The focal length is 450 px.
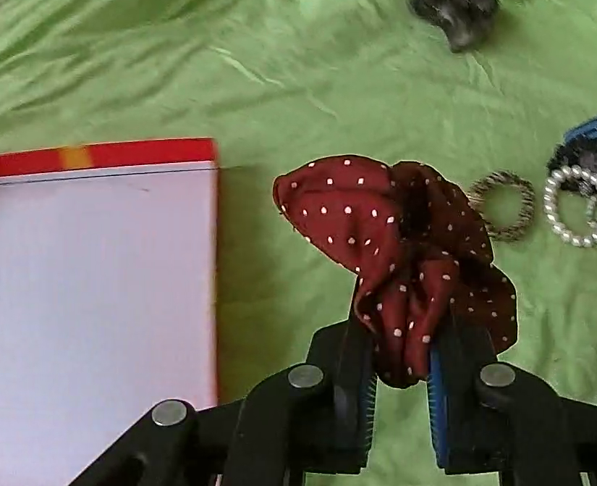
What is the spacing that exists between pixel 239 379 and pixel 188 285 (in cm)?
7.0

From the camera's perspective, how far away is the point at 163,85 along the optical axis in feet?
1.346

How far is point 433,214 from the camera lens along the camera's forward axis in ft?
0.405

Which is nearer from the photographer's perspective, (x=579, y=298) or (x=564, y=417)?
(x=564, y=417)

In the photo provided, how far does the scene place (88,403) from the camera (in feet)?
0.783

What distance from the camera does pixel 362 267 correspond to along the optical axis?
0.110m

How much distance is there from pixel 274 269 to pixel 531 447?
0.238m

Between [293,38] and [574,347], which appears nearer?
[574,347]

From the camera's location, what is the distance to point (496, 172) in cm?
31.6

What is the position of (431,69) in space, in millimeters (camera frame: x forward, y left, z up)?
(398, -128, 170)

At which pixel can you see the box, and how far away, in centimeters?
(58,311), 27.2 centimeters

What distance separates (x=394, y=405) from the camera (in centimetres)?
23.6

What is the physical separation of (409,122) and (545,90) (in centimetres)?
15.9

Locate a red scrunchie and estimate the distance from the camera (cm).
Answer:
[397, 239], 10.8 cm

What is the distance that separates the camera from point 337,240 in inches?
4.62

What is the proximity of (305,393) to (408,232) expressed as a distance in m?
0.056

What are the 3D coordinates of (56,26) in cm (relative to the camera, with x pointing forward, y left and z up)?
(45.5, 32.5, 24.7)

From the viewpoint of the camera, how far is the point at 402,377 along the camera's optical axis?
9.8 cm

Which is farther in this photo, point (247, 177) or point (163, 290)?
point (247, 177)
